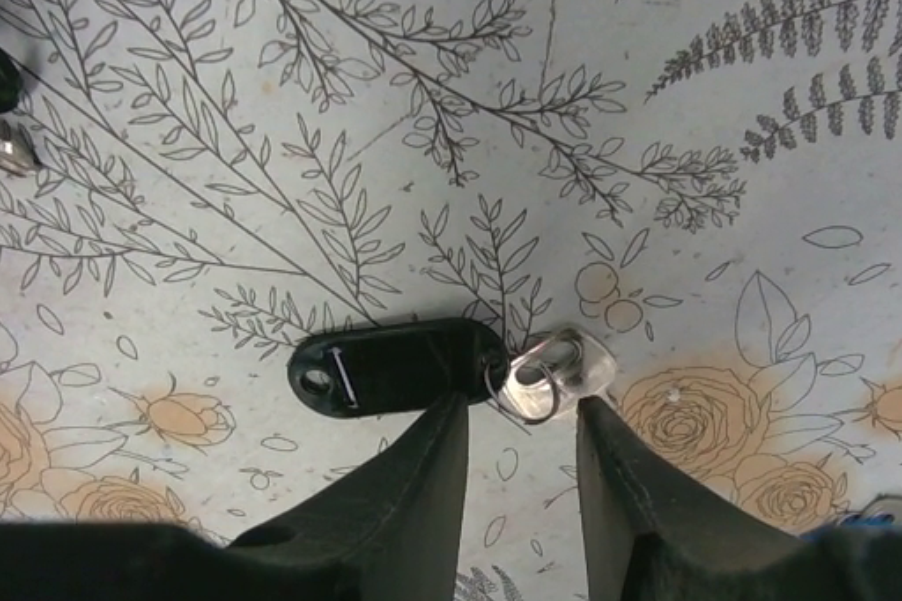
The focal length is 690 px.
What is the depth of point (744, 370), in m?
0.158
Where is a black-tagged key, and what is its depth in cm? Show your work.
Location: (386, 367)
Endpoints: (289, 382), (505, 355)
Size in the image = √((505 − 289)² + (382 − 355)²) = 218 px
Real size ≈ 4.8 cm
Depth = focal length × real size / size in the image = 690 × 4.8 / 218 = 15.2 cm
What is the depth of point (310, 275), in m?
0.139
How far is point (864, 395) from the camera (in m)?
0.165
